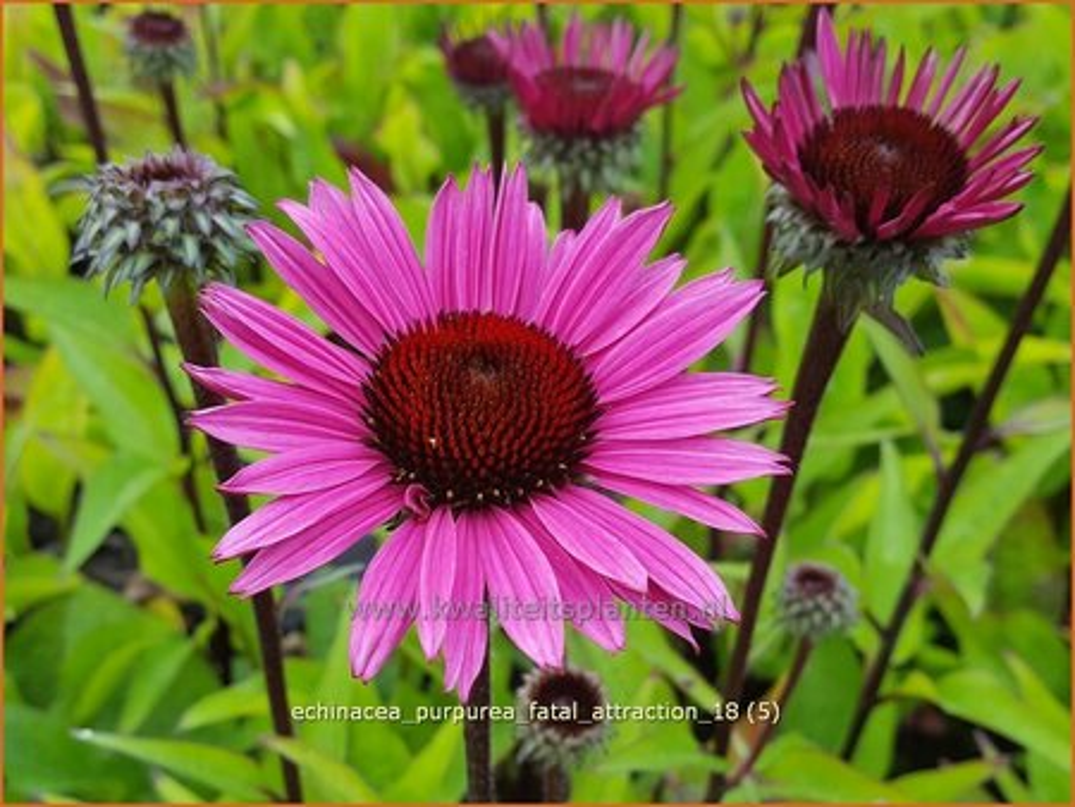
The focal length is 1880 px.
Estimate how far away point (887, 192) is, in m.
0.328
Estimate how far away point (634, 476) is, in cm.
31.4
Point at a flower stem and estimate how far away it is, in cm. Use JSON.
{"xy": [782, 490], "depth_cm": 36.4}
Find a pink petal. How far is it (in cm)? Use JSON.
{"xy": [686, 459], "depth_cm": 31.0}
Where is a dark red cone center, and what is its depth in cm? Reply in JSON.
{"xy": [481, 409], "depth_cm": 31.4}
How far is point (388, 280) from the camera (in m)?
0.331
